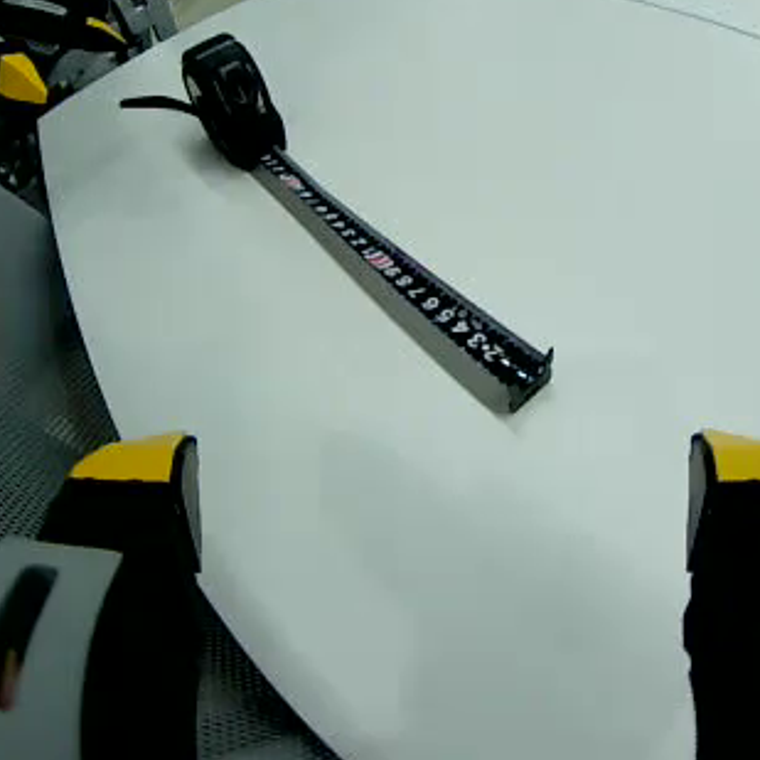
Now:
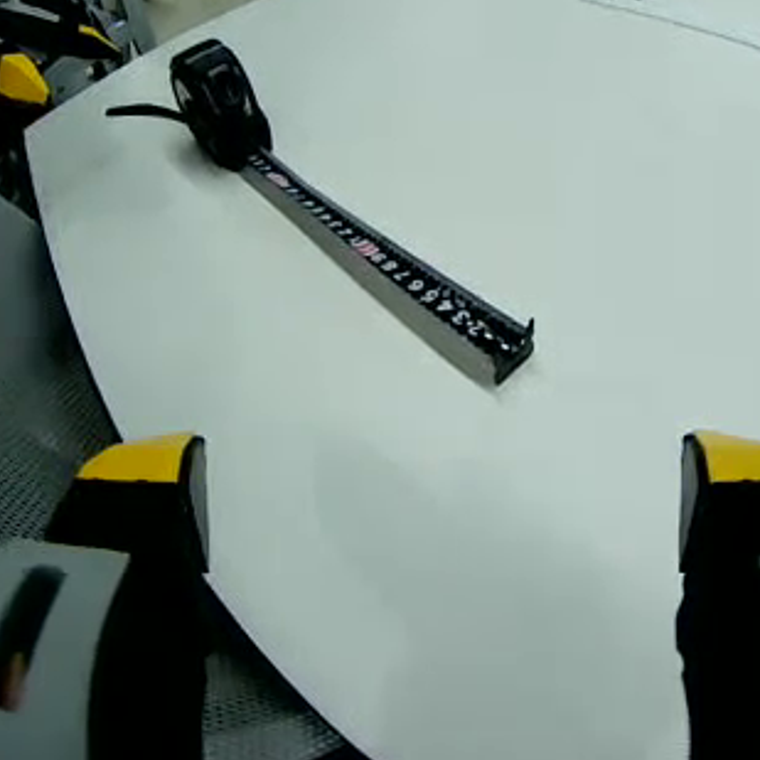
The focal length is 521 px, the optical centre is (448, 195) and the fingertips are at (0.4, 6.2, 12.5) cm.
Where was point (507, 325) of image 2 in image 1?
[525, 352]
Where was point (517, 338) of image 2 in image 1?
[535, 366]
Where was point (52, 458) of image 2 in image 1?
[57, 466]
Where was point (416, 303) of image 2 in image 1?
[430, 323]
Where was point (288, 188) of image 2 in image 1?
[302, 191]
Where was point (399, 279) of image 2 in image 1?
[413, 296]
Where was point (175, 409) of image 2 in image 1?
[181, 410]
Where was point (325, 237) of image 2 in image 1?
[338, 246]
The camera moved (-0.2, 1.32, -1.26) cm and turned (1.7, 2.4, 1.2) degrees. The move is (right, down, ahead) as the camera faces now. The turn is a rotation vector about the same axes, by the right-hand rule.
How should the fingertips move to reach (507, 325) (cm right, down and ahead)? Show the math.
In image 1: (525, 352)
Lens distortion: small
With the camera's turn undone = (525, 352) rotated by (-1.7, -2.4, -1.2) degrees = (507, 367)
Disparity in y = 367 - 325 = 42 px
Pixels from centre = 367 - 195 = 172 px
Depth = (focal length * move down - pixels from centre * move ahead) / disparity = (521 * 1.32 - 172 * (-1.26)) / 42 = (687.72 - (-216.72)) / 42 = 904.44 / 42 = 21.5 cm
Right of the camera: about 2.5 cm
Down from the camera: about 5.5 cm
Offset = (right, down, depth) - fingertips = (2.5, 5.5, 21.5) - (0.4, 6.2, 12.5) = (2.1, -0.7, 9.0) cm
Between the fingers? no
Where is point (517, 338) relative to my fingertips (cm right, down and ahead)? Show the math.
In image 1: (535, 366)
Lens distortion: small
With the camera's turn undone = (535, 366) rotated by (-1.7, -2.4, -1.2) degrees = (517, 381)
Disparity in y = 381 - 338 = 43 px
Pixels from centre = 381 - 195 = 186 px
Depth = (focal length * move down - pixels from centre * move ahead) / disparity = (521 * 1.32 - 186 * (-1.26)) / 43 = (687.72 - (-234.36)) / 43 = 922.08 / 43 = 21.4 cm
Right of the camera: about 3.0 cm
Down from the camera: about 6.1 cm
Offset = (right, down, depth) - fingertips = (3.0, 6.1, 21.4) - (0.4, 6.2, 12.5) = (2.6, -0.1, 8.9) cm
Between the fingers? no
